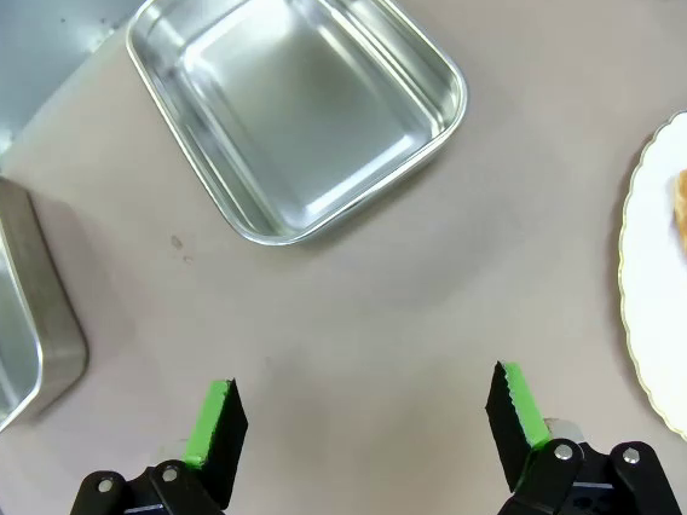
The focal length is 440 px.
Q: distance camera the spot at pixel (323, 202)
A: From where the picture was taken, the spot at pixel (323, 202) is about 24.4 centimeters away.
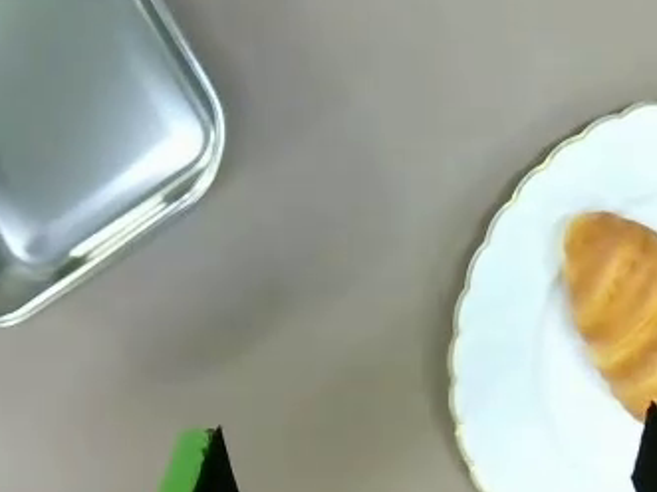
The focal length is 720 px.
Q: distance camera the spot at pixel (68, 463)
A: From where the picture was taken, the spot at pixel (68, 463) is about 30.5 centimeters away.
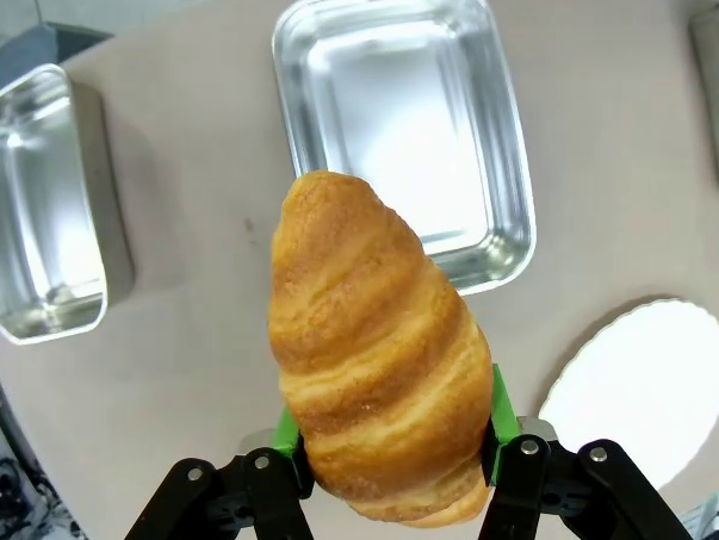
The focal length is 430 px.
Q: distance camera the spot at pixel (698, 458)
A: From where the picture was taken, the spot at pixel (698, 458) is about 35.2 centimeters away.
